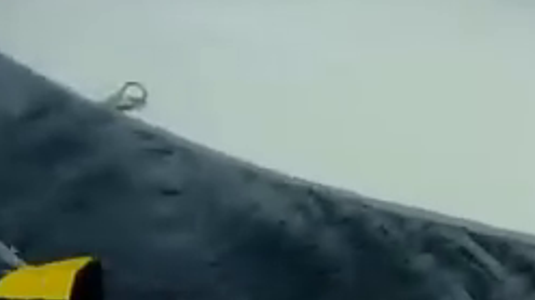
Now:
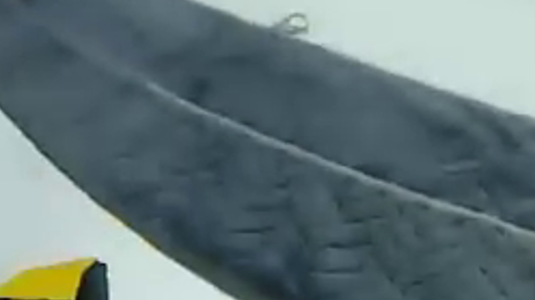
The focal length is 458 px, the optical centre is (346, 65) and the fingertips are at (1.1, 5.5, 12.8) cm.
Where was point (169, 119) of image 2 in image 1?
out of view
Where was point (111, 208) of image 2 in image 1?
out of view
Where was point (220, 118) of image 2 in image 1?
out of view
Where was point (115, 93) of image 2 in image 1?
out of view
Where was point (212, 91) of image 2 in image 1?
[0, 196]
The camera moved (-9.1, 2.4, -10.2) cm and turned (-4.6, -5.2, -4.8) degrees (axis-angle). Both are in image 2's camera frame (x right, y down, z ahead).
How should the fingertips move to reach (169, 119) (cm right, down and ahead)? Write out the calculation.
Match in image 1: out of view, so can't triangulate
Depth by eye ≈ 29.1 cm
Right of the camera ≈ -11.9 cm
Down from the camera ≈ 3.7 cm
Offset = (right, down, depth) − fingertips = (-11.9, 3.7, 29.1) − (1.1, 5.5, 12.8) = (-13.0, -1.8, 16.3) cm
If I closed now, would that point be between the fingertips? no
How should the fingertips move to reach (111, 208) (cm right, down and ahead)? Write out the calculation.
Match in image 1: out of view, so can't triangulate
Depth by eye ≈ 21.8 cm
Right of the camera ≈ -12.9 cm
Down from the camera ≈ 7.8 cm
Offset = (right, down, depth) − fingertips = (-12.9, 7.8, 21.8) − (1.1, 5.5, 12.8) = (-14.0, 2.3, 9.0) cm
If I closed now, would that point be between the fingertips? no
